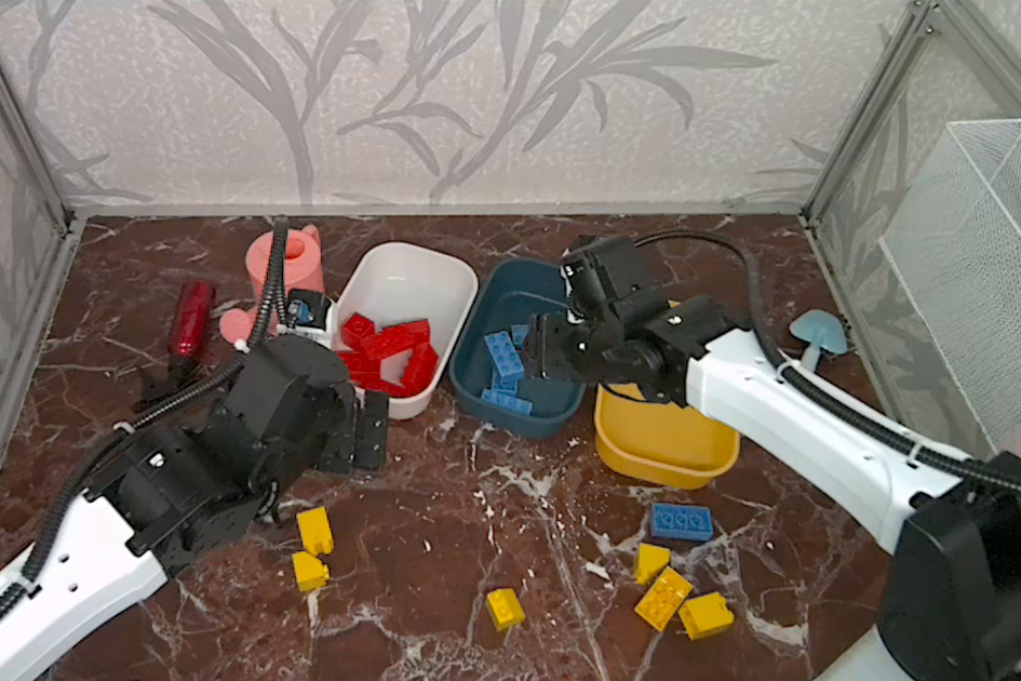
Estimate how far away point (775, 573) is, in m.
0.877
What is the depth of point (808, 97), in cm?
112.6
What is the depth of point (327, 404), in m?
0.546
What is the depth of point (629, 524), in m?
0.916
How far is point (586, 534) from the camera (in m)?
0.907
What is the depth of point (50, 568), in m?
0.451
